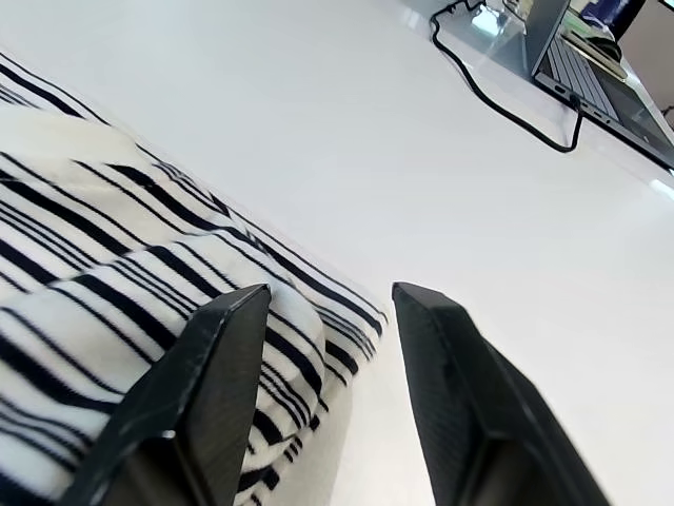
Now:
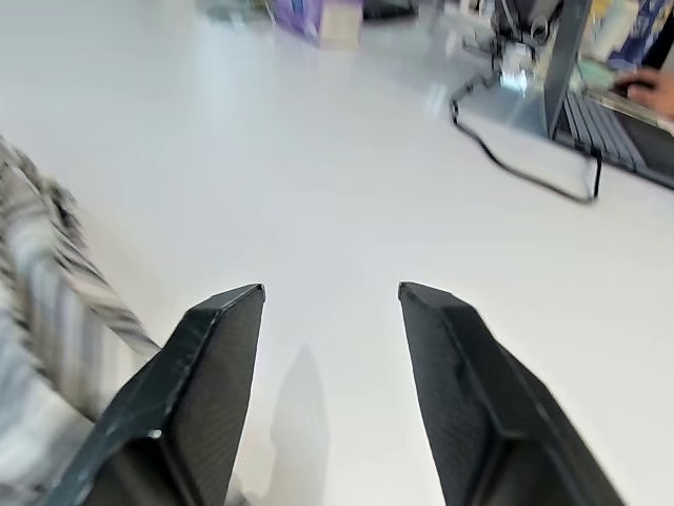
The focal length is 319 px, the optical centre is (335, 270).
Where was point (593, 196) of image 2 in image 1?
[572, 147]
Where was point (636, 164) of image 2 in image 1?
[610, 119]
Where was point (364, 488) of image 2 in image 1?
out of view
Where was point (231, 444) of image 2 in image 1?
on the gripper
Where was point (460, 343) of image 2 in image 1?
on the gripper
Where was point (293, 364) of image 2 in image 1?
hidden
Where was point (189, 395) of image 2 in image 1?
on the gripper
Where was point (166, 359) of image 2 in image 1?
on the gripper
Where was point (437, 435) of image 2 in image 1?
on the gripper
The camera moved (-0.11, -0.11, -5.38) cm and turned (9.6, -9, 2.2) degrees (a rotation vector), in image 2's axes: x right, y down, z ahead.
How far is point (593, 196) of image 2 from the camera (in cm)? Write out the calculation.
Same point in image 1: (572, 147)
Lens distortion: small
With the camera's turn undone = (572, 147) rotated by (-9.6, 9, -2.2) degrees = (639, 182)
Parallax in x = 639 - 593 = 46 px
Pixels from centre = 639 - 335 = 304 px
Depth = (focal length * move right - pixels from centre * move ahead) / parallax = (319 * (-0.11) - 304 * (-5.38)) / 46 = (-35.09 - (-1635.52)) / 46 = 1600.43 / 46 = 34.8 cm
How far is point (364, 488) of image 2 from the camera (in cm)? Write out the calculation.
Same point in image 1: out of view, so can't triangulate
Depth by eye: about 13.4 cm
